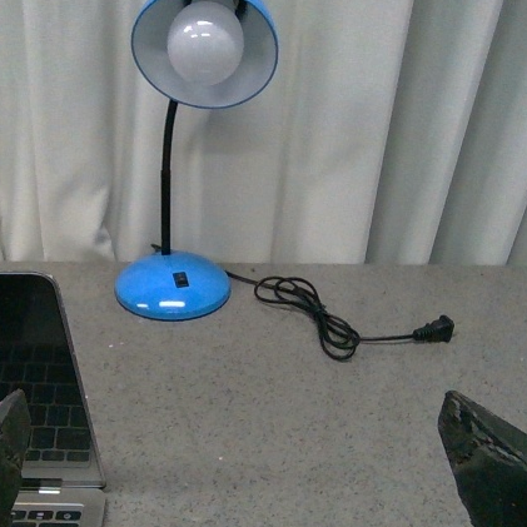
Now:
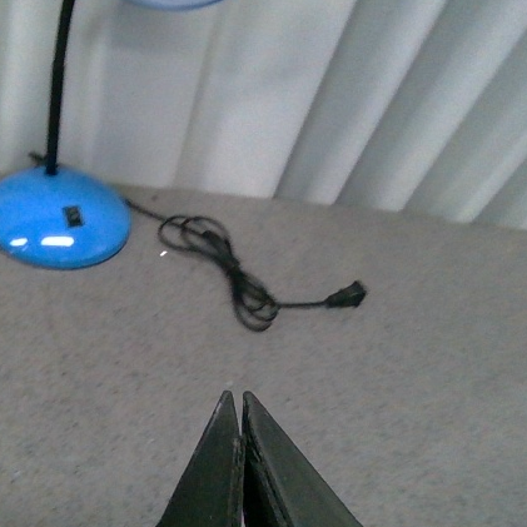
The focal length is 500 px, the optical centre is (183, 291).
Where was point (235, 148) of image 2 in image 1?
[320, 222]
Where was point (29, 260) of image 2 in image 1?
[148, 316]
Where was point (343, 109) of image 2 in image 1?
[414, 177]
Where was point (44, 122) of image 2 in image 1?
[161, 218]
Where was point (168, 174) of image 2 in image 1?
[264, 251]
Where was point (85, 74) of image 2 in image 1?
[188, 178]
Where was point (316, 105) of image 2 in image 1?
[387, 178]
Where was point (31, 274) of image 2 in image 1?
[149, 325]
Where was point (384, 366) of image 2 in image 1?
[479, 389]
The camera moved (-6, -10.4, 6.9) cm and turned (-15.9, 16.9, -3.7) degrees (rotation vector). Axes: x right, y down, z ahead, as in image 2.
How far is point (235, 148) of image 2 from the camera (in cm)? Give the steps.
In image 1: (320, 222)
Lens distortion: small
Without the rotation = (320, 222) rotated by (15.9, -16.9, 3.7) degrees = (182, 81)
Disparity in y = 81 − 148 = -67 px
Pixels from centre = 81 − 291 = -210 px
Depth = (focal length × move down − pixels from centre × move ahead) ÷ disparity = (500 × (-10.4) − (-210) × 6.9) ÷ (-67) = (-5200 − (-1449)) ÷ (-67) = -3751 ÷ (-67) = 56.0 cm
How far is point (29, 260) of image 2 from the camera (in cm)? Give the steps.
In image 1: (148, 316)
Lens distortion: small
Without the rotation = (148, 316) rotated by (15.9, -16.9, 3.7) degrees = (-9, 163)
Disparity in y = 163 − 260 = -97 px
Pixels from centre = 163 − 291 = -128 px
Depth = (focal length × move down − pixels from centre × move ahead) ÷ disparity = (500 × (-10.4) − (-128) × 6.9) ÷ (-97) = (-5200 − (-883.2)) ÷ (-97) = -4316.8 ÷ (-97) = 44.5 cm
